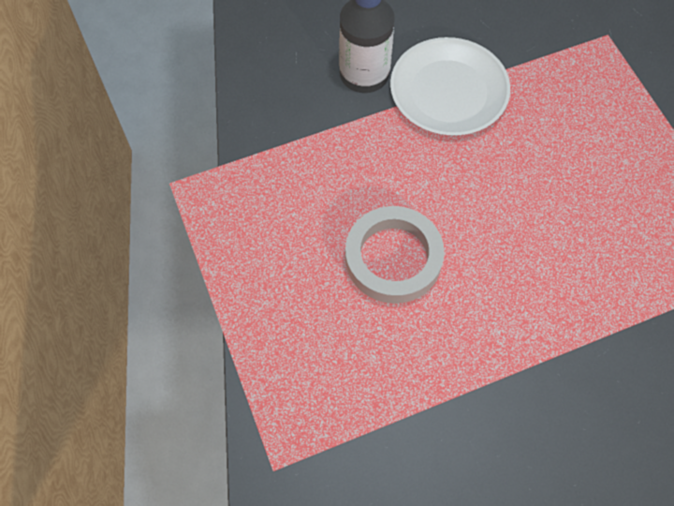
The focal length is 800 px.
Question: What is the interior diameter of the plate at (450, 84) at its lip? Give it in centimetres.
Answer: 13.9

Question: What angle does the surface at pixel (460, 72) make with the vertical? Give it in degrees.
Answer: 90

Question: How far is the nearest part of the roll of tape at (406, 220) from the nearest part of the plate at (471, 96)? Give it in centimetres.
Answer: 11.4

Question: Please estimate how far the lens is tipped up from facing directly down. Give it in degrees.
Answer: 25

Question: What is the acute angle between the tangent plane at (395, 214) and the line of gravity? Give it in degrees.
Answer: 88

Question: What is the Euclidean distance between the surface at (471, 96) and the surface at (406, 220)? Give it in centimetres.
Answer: 20.5

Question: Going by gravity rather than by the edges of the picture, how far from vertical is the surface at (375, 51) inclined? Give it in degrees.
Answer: 0

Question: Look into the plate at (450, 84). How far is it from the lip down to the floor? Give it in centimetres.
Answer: 1.2

